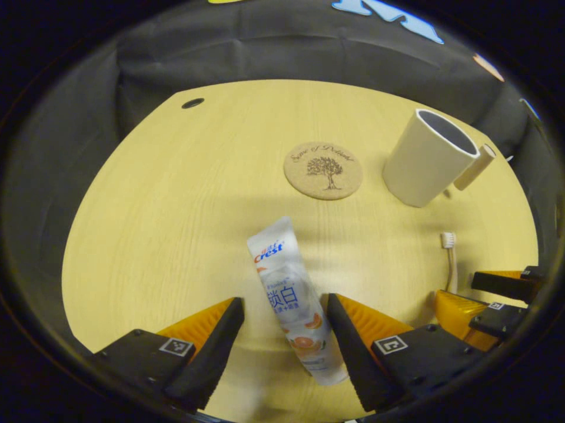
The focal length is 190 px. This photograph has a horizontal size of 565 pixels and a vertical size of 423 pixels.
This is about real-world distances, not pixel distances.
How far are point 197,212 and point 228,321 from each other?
0.128 metres

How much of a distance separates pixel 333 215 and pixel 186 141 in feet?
0.807

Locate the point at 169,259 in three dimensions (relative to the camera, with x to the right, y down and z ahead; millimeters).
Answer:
(-112, 54, 157)

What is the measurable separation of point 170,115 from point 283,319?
0.443 meters

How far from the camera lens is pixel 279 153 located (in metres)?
0.223

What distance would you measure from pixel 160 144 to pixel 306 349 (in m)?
0.356

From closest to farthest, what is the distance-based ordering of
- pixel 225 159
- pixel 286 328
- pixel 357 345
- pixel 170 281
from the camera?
pixel 357 345
pixel 286 328
pixel 170 281
pixel 225 159

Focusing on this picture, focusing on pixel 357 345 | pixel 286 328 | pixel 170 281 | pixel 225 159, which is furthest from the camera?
pixel 225 159

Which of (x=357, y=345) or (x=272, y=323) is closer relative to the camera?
(x=357, y=345)

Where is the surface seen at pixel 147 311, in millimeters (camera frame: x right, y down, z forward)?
(-139, 114, 128)

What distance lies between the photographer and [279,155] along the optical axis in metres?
0.221

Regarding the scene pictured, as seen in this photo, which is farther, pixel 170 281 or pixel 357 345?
pixel 170 281

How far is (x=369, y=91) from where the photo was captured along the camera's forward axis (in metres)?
0.353

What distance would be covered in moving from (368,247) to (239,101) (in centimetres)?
36.1

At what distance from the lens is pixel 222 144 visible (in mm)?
235

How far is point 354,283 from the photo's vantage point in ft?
0.481

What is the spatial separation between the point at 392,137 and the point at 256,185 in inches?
9.44

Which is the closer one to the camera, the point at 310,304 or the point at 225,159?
the point at 310,304

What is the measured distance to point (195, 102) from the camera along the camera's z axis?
1.059 feet

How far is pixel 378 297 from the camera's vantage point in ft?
0.453

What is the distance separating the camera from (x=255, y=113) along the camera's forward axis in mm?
275

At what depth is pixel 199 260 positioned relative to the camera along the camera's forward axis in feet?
0.518

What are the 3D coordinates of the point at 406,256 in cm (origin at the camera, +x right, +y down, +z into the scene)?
(12.6, 5.1, 15.6)
